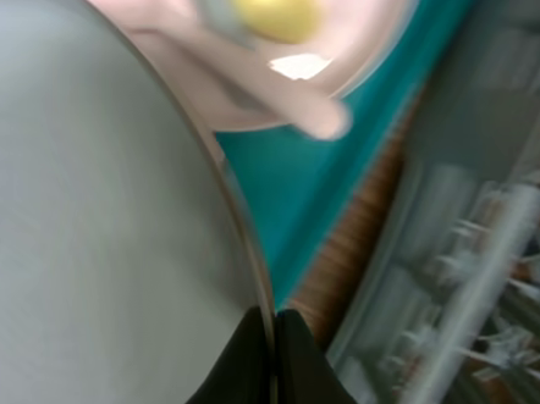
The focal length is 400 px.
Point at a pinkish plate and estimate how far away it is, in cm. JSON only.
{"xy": [304, 56], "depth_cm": 20.4}
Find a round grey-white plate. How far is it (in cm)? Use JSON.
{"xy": [44, 210], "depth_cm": 12.9}
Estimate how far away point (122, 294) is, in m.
0.13
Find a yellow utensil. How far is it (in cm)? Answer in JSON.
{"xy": [269, 0], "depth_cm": 19.2}
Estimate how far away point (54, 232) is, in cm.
13.1
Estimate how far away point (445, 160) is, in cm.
18.3
